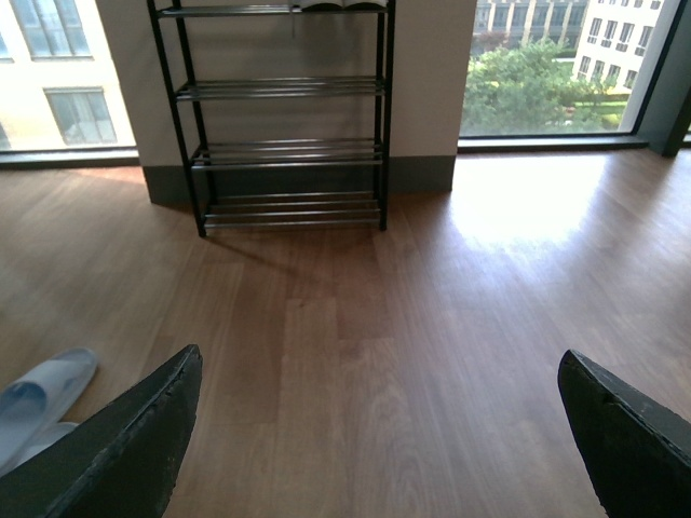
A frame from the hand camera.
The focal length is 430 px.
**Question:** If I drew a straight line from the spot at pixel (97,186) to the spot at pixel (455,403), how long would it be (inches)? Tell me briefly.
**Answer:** Best guess: 51.2 inches.

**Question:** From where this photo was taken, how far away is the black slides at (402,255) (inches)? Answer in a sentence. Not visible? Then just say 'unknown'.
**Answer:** unknown

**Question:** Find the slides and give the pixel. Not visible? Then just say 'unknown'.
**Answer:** (43,394)

